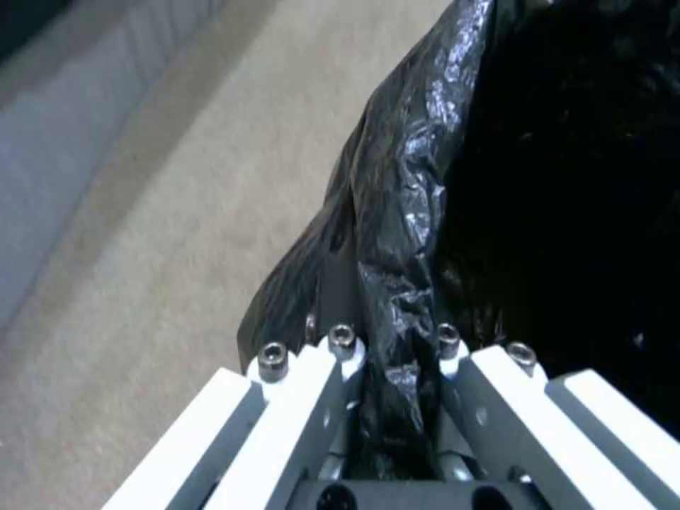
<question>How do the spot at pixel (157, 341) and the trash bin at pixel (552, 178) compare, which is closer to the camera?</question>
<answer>The trash bin at pixel (552, 178)</answer>
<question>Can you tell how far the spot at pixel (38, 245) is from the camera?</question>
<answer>About 0.414 meters</answer>
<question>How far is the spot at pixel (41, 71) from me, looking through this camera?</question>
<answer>About 0.384 meters</answer>
